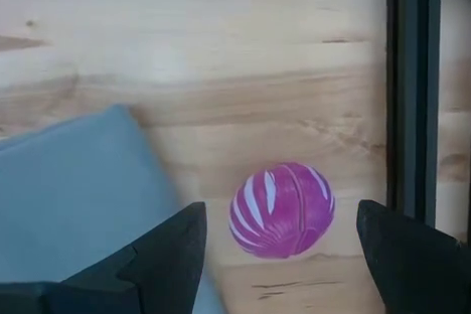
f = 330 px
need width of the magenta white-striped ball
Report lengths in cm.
5.2 centimetres
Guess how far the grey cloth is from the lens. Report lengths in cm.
16.3 centimetres
